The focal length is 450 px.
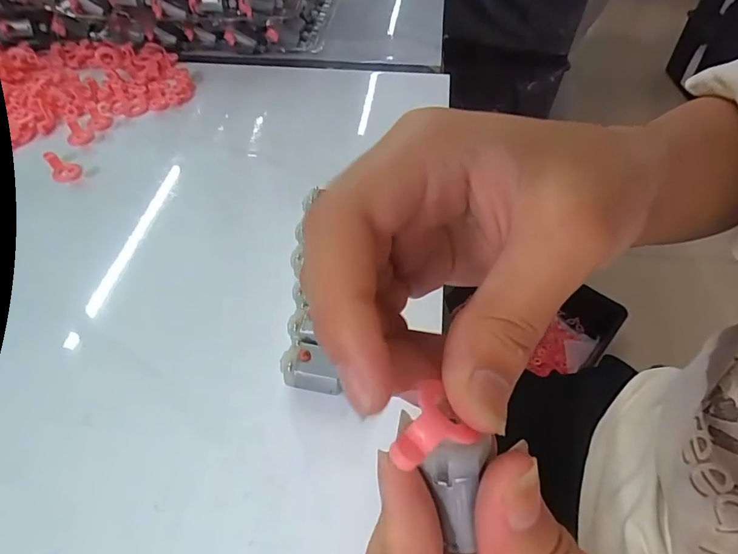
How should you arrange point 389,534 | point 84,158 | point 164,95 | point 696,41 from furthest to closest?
point 696,41 → point 164,95 → point 84,158 → point 389,534

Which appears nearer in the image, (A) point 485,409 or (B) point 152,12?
(A) point 485,409

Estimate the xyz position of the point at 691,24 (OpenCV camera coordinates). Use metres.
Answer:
(1.379, -1.078, 1.907)

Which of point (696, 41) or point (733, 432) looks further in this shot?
point (696, 41)

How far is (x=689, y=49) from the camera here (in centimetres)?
192.3

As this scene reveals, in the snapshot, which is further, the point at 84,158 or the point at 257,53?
the point at 257,53

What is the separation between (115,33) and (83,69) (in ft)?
0.170

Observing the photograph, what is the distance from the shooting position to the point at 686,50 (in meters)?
1.937

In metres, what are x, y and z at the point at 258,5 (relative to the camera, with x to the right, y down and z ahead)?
(-0.091, -0.224, 0.369)

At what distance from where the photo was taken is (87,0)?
37.2 cm

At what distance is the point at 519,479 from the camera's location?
0.093 metres

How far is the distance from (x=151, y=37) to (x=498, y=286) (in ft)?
1.389

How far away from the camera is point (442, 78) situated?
0.375m

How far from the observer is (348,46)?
16.50 inches

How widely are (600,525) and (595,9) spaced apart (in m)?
1.741

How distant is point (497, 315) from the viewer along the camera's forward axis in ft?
0.354

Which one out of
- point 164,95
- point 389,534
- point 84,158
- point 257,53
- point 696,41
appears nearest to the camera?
point 389,534

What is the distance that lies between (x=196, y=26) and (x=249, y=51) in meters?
0.047

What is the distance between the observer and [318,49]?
0.391 meters

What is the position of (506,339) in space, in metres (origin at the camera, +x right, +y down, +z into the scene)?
(0.033, 0.015, 0.106)

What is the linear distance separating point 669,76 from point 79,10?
7.787 feet

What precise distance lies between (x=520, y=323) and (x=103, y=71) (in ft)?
1.364

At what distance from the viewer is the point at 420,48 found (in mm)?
410
